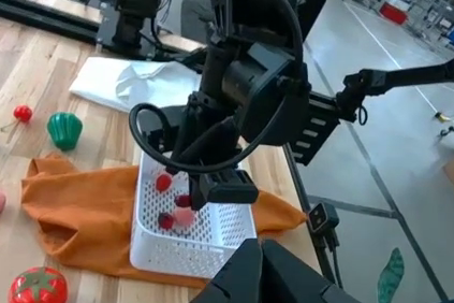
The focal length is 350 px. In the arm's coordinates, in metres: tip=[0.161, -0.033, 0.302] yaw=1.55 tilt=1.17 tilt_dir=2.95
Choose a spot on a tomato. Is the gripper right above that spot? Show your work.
Tomato: at (37, 296)
Where the gripper would land: below the picture
Error right in the picture ~ -0.109 m
Error up in the picture ~ 0.105 m
Picture right, in the arm's axes = (cos(yaw), sin(yaw)) = (cos(1.55), sin(1.55)) = (0.021, 1.000)
Picture up, in the arm's axes = (-sin(yaw), cos(yaw)) = (-1.000, 0.021)
Move = error right * picture right + error up * picture up = -0.109 * (0.021, 1.000) + 0.105 * (-1.000, 0.021) = (-0.107, -0.107) m
Goal = tip + move = (0.161, -0.033) + (-0.107, -0.107) = (0.054, -0.140) m
Distance to move = sqrt((-0.107)**2 + (-0.107)**2) = 0.151 m
Lined up (within 0.02 m)? 0.151 >= 0.02, so no
